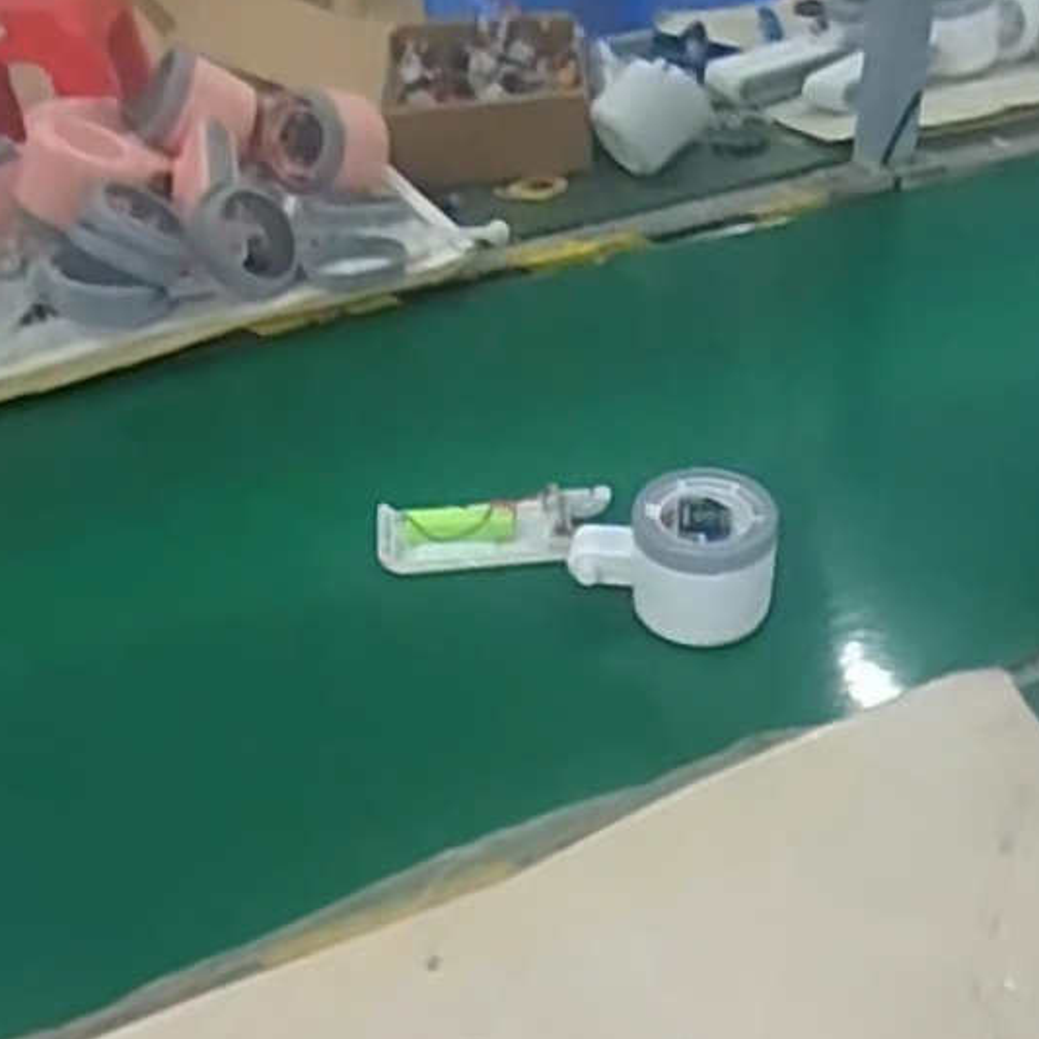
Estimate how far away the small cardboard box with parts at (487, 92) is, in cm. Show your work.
Edge pixels: (382, 102), (588, 102)
Actual span ~ 14.1 cm
Span in pixels = 588 - 382 = 206 px
Focal length ~ 1380 px
Depth = focal length * actual span / span in pixels = 1380 * 14.1 / 206 = 94.5 cm
